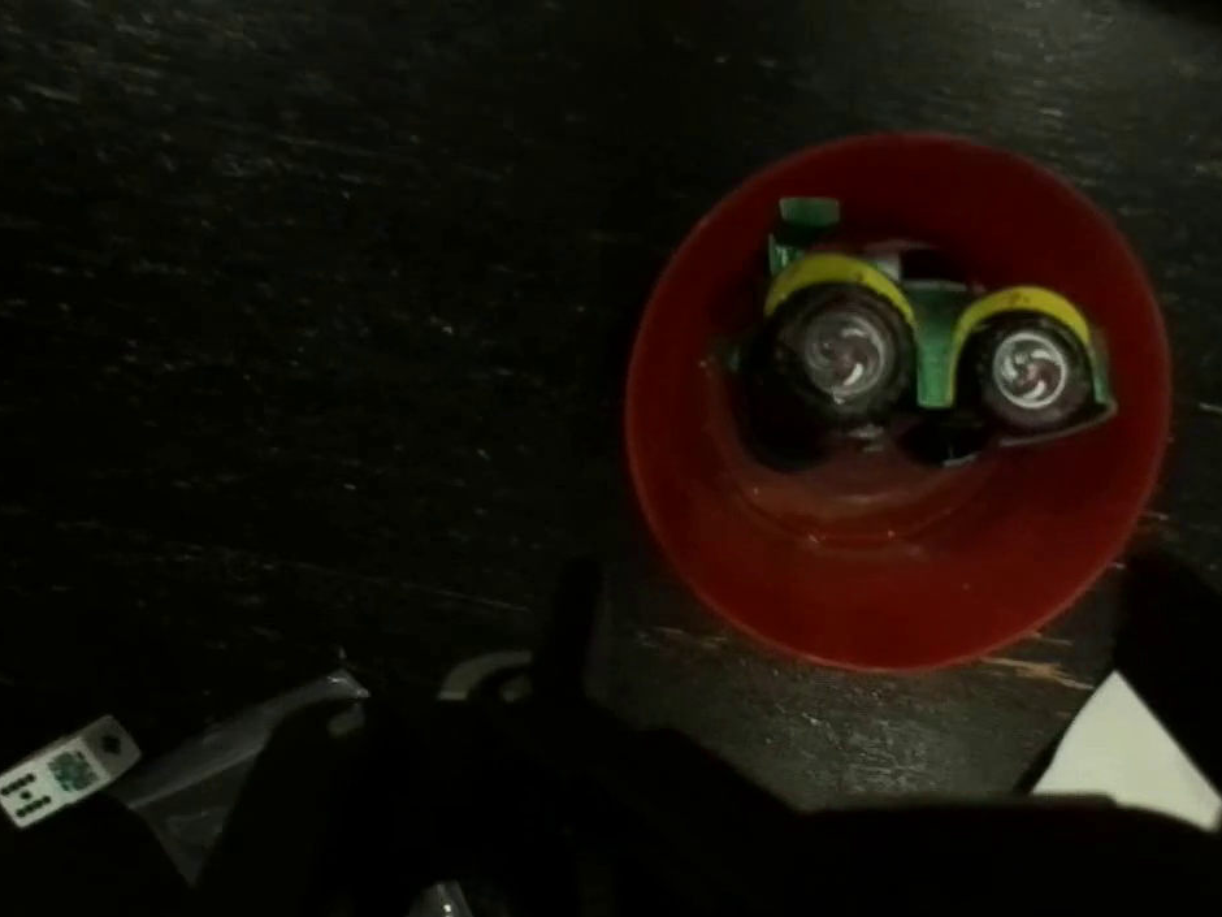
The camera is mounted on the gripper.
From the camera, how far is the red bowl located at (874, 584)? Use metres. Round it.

0.25

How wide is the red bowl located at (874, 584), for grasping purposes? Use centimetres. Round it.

12

